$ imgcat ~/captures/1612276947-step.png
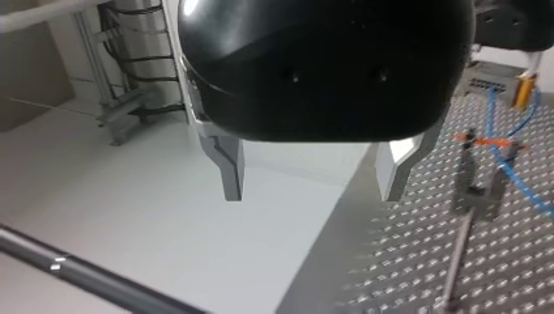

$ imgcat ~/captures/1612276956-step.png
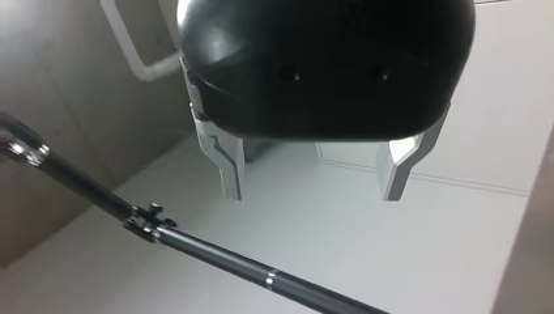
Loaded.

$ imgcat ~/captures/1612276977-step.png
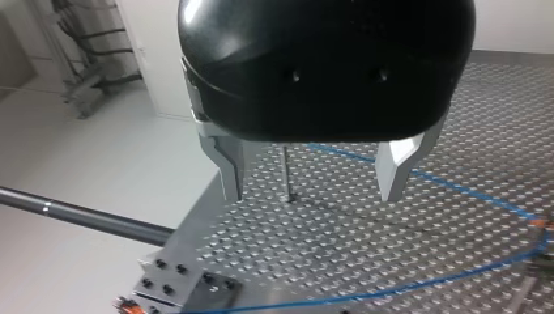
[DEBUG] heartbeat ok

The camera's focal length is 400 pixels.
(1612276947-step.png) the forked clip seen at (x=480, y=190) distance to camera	0.3 m
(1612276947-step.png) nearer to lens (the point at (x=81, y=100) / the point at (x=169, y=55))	The point at (x=169, y=55)
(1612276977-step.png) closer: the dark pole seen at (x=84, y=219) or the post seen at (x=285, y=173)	The post
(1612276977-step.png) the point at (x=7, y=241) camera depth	1.6 m
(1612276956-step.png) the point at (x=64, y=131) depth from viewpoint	2.1 m
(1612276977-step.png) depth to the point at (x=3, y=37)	2.4 m
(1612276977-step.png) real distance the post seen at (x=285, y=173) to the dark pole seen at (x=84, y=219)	0.3 m
